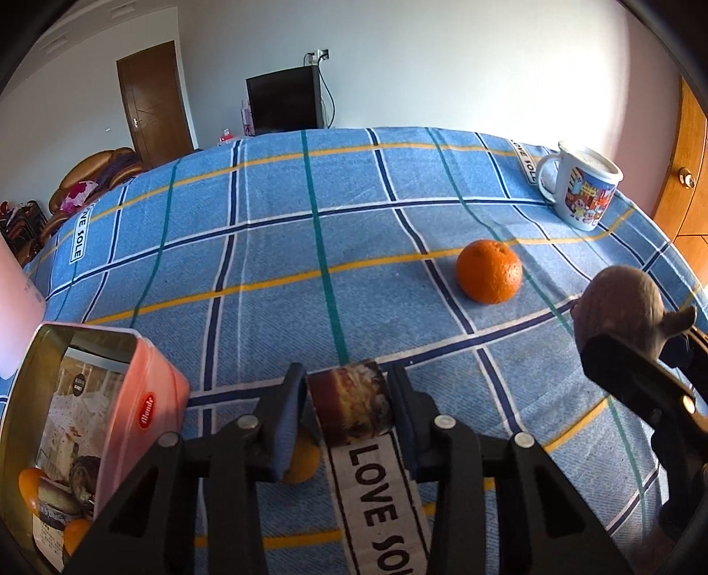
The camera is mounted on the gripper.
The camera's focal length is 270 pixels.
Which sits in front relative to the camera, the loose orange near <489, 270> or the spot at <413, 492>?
Closer: the spot at <413, 492>
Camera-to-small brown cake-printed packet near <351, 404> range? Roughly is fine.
I'd estimate 4 inches.
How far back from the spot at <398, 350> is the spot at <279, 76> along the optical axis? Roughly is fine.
Close to 39 inches.
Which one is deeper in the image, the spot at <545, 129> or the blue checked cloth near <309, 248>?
The spot at <545, 129> is further away.
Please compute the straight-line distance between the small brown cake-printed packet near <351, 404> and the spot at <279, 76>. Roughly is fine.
Around 70 inches.
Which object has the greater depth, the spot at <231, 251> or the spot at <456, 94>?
I think the spot at <456, 94>.
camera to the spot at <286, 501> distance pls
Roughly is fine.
It's roughly 4 inches from the lens.
